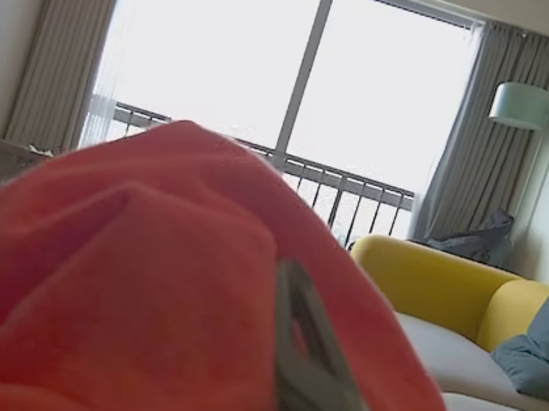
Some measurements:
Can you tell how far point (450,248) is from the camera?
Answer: about 11.2ft
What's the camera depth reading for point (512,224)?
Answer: about 11.1ft
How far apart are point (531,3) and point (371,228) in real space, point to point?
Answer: about 5.1ft
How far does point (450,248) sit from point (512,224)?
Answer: about 1.1ft
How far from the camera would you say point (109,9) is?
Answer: about 11.5ft
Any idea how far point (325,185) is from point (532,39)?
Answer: about 4.7ft
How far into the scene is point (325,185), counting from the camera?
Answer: about 12.4ft
